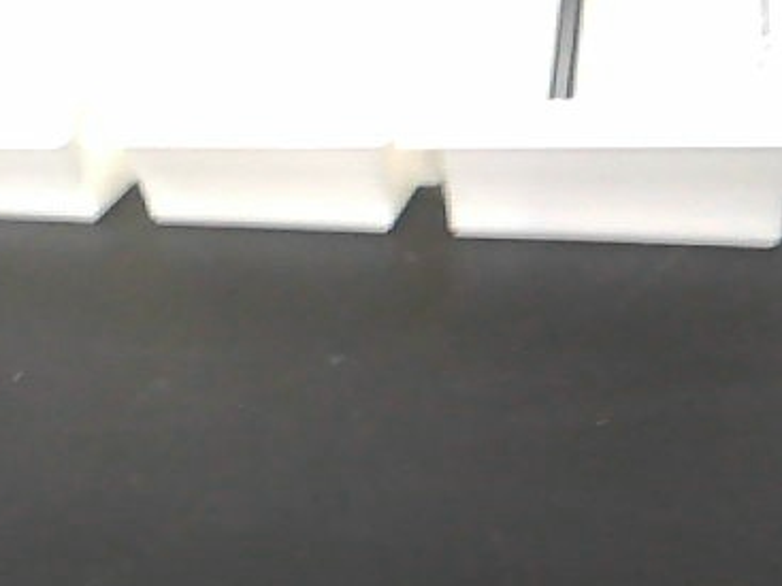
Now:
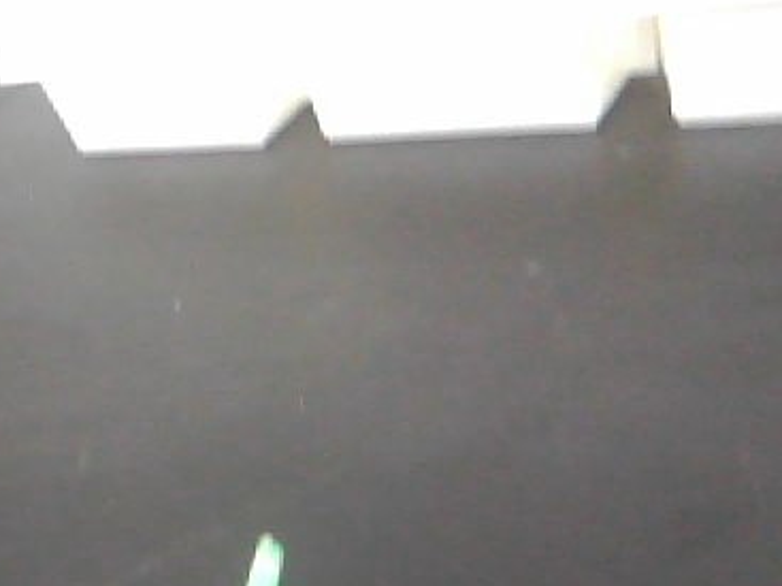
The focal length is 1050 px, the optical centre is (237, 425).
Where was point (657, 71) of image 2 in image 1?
[439, 183]
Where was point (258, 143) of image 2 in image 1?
[89, 217]
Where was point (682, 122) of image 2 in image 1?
[459, 231]
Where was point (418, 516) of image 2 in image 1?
[237, 584]
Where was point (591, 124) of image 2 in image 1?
[384, 226]
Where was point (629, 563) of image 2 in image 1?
out of view
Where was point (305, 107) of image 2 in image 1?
[133, 185]
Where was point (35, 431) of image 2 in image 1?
out of view
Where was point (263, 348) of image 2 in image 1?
[99, 422]
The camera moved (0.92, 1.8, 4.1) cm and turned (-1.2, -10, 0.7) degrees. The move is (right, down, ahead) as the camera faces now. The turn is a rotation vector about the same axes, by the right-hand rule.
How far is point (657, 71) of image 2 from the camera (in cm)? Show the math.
Match in image 1: (439, 183)
Lens distortion: small
Without the rotation = (439, 183) rotated by (1.2, 10, -0.7) degrees = (636, 143)
Parallax in y = 143 − 71 = 72 px
Pixels from centre = 143 − 425 = -282 px
Depth = (focal length × move down − pixels from centre × move ahead) / parallax = (1050 × 1.8 − (-282) × 4.1) / 72 = (1890 − (-1156.2)) / 72 = 3046.2 / 72 = 42.3 cm
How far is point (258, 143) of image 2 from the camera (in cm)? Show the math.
Match in image 1: (89, 217)
Lens distortion: small
Without the rotation = (89, 217) rotated by (1.2, 10, -0.7) degrees = (270, 197)
Parallax in y = 197 − 143 = 54 px
Pixels from centre = 197 − 425 = -228 px
Depth = (focal length × move down − pixels from centre × move ahead) / parallax = (1050 × 1.8 − (-228) × 4.1) / 54 = (1890 − (-934.8)) / 54 = 2824.8 / 54 = 52.3 cm
